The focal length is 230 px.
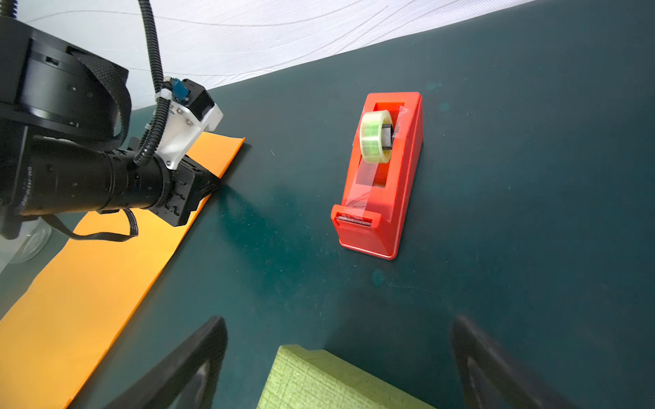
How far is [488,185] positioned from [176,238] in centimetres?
41.4

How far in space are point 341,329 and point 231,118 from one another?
0.405m

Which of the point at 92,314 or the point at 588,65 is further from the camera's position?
the point at 92,314

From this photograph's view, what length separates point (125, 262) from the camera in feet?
1.148

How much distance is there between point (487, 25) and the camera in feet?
1.140

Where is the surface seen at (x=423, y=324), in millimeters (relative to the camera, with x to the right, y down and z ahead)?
(75, 104, 199)

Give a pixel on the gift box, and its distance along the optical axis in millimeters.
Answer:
(319,382), 136 millimeters

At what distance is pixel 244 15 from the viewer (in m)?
0.413

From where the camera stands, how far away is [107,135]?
194 mm

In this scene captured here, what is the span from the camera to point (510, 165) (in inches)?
9.40

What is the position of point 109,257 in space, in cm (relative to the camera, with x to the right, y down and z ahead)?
(-36.6, 9.1, 36.7)

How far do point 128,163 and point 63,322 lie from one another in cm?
29.5

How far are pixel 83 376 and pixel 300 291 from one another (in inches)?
11.55

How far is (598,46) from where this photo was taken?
272 millimetres

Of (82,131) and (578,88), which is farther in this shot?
(578,88)

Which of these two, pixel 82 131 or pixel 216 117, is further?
pixel 216 117

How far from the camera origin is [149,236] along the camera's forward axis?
0.361m

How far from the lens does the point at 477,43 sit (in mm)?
335
